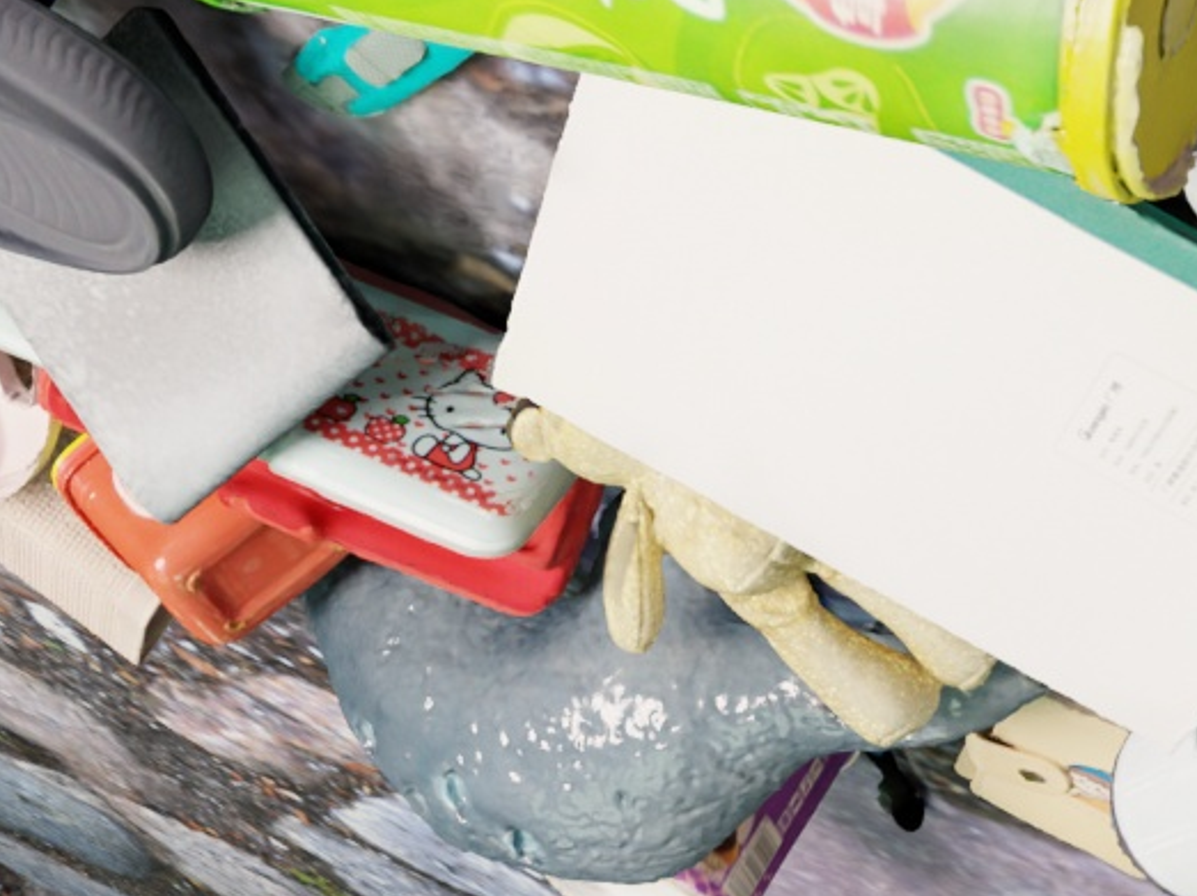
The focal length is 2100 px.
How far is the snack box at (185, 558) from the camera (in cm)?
76.6
